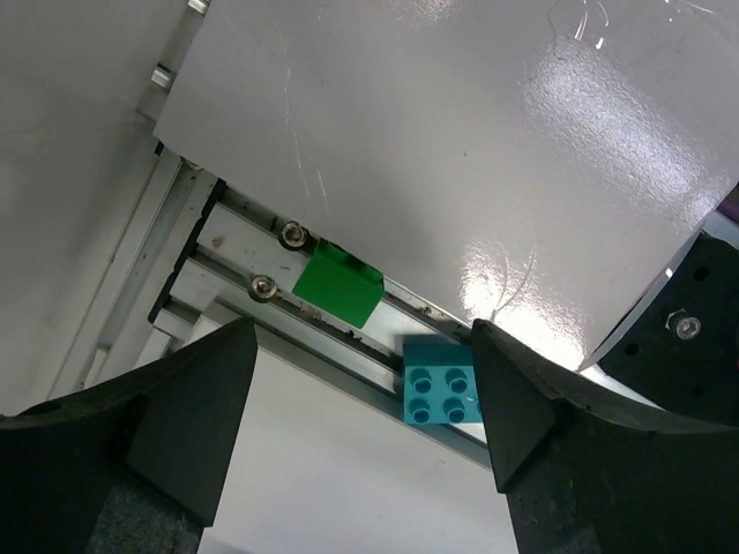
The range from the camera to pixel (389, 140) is 16 centimeters.
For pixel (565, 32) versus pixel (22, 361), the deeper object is pixel (22, 361).
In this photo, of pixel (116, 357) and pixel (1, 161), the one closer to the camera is pixel (1, 161).
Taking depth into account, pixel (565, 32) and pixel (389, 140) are 7 centimeters apart.
